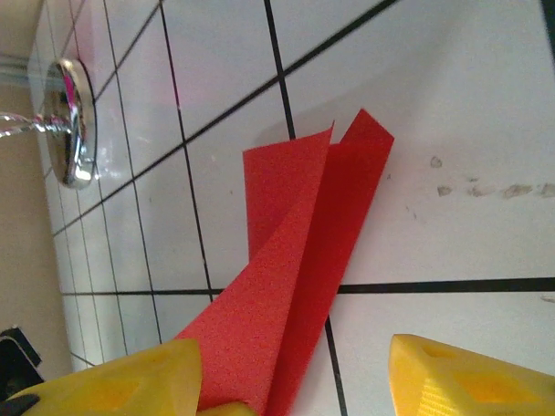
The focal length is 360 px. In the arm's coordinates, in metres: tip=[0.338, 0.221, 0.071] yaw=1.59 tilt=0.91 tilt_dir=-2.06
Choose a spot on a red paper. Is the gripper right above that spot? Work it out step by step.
Red paper: pixel (309, 187)
Spot straight below the gripper: (409, 307)
Error right in the image ≈ -0.041 m
Error up in the image ≈ 0.046 m
Image right, in the arm's axes = (cos(yaw), sin(yaw)) = (cos(1.59), sin(1.59)) = (-0.019, 1.000)
Image up, in the arm's axes = (-sin(yaw), cos(yaw)) = (-1.000, -0.019)
Move = error right × image right + error up × image up = -0.041 × (-0.019, 1.000) + 0.046 × (-1.000, -0.019) = (-0.045, -0.042) m
Target = tip + move = (0.338, 0.221) + (-0.045, -0.042) = (0.293, 0.179) m
Length of the move = √((-0.045)² + (-0.042)²) = 0.062 m
Lined up (within 0.02 m)? 0.062 ≥ 0.02, so no
